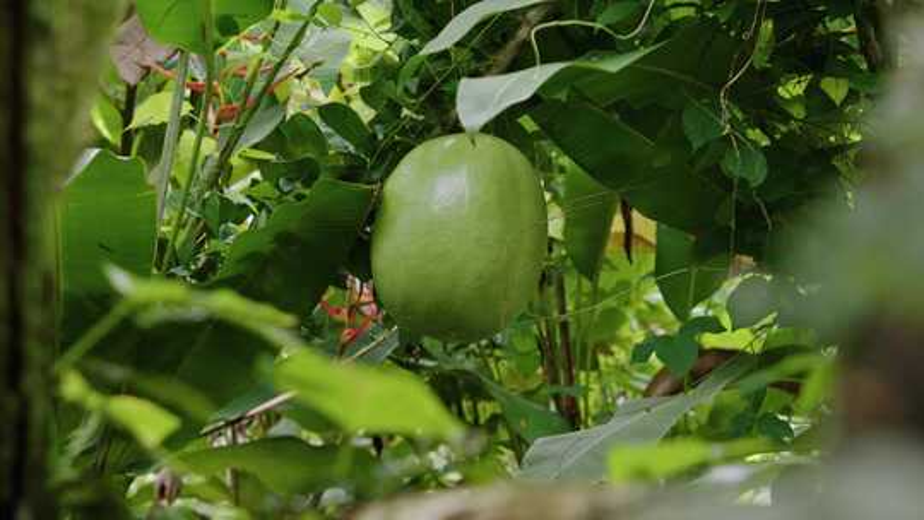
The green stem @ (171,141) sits 2.478 meters from the camera.
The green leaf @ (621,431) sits 2.277 meters from the camera.
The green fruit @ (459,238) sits 2.174 meters from the camera.
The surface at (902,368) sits 1.126 meters from the camera.
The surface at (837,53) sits 2.335 meters from the camera.
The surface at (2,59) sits 1.226 meters from the camera.
